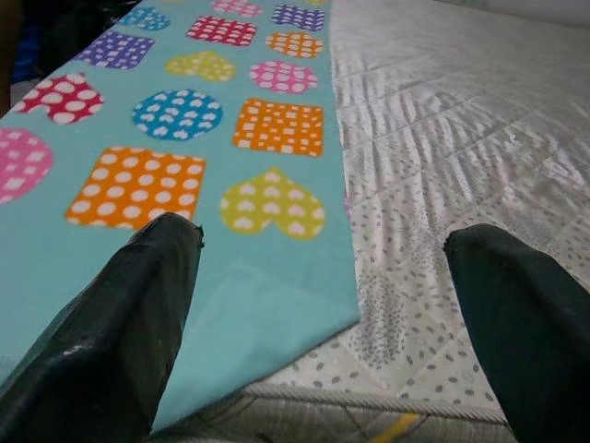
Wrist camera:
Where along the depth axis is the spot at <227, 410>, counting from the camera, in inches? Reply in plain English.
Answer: The distance from the camera to the spot at <227, 410> is 12.2 in.
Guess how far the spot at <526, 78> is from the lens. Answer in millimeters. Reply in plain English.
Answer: In camera coordinates, the spot at <526, 78> has a depth of 887 mm.
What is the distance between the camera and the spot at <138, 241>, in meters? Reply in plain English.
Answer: The camera sees the spot at <138, 241> at a depth of 0.080 m.
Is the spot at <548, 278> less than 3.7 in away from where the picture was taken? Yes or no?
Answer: yes
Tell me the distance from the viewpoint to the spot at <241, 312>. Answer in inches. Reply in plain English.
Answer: The spot at <241, 312> is at a depth of 13.9 in.
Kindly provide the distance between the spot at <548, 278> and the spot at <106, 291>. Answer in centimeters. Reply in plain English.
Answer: The Euclidean distance from the spot at <548, 278> to the spot at <106, 291> measures 7.9 cm.
